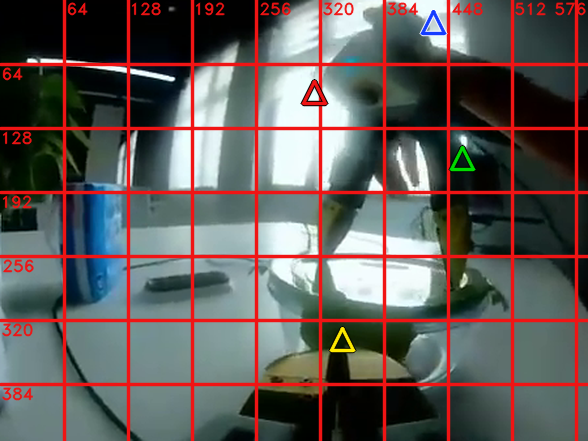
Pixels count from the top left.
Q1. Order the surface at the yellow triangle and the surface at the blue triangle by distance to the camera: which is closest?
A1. surface at the yellow triangle

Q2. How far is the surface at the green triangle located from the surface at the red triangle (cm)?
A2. 210.0

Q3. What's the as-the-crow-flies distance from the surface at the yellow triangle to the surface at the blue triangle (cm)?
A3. 192.3

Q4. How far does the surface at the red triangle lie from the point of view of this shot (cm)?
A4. 202.5

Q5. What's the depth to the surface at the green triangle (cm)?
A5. 16.4

